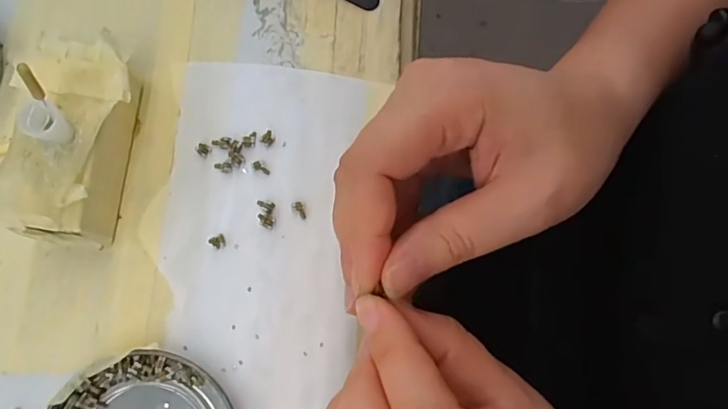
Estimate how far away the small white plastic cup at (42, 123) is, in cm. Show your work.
Endpoints: (17, 127), (72, 127)
Real size ≈ 2.1 cm
Size in the image = 72 - 17 = 55 px
Focal length ≈ 520 px
Depth = focal length * real size / size in the image = 520 * 2.1 / 55 = 19.9 cm
